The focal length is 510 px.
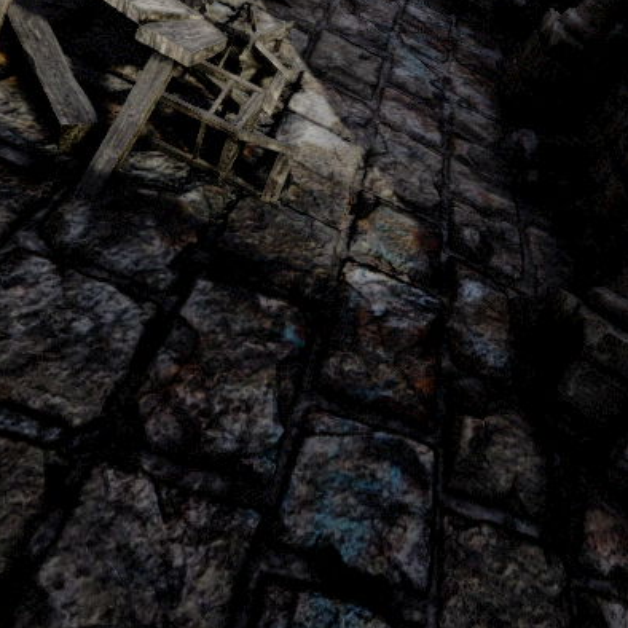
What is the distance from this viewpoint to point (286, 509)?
2.75 m

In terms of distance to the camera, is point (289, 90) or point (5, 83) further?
point (289, 90)

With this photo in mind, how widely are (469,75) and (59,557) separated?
25.1ft

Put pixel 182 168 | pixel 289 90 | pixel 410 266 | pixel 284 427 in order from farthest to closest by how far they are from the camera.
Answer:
pixel 289 90 → pixel 410 266 → pixel 182 168 → pixel 284 427

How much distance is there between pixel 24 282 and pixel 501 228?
13.9 ft

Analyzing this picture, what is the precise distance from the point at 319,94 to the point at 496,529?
438cm

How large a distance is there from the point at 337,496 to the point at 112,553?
44.4 inches

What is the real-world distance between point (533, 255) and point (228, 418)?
3636 mm

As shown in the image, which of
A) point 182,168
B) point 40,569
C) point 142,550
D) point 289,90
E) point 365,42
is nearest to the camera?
point 40,569

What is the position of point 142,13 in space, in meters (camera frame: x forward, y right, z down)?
(3.25, -1.11, -1.97)

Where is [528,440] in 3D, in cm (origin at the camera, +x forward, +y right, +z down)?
(360, 152, 88)

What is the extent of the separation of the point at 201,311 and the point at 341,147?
99.0 inches

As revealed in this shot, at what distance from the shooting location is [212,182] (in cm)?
392

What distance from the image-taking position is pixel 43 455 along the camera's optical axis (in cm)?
251

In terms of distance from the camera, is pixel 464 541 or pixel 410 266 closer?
pixel 464 541

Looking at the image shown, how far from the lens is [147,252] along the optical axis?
332cm

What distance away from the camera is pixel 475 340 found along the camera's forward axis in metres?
3.99

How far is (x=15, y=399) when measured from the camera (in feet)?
8.50

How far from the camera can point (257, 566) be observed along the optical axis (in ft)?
8.39

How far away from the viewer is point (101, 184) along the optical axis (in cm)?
338

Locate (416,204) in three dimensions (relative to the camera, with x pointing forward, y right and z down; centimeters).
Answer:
(479, 100, -106)

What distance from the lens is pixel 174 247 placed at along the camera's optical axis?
3.42 meters

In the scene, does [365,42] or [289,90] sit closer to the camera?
[289,90]
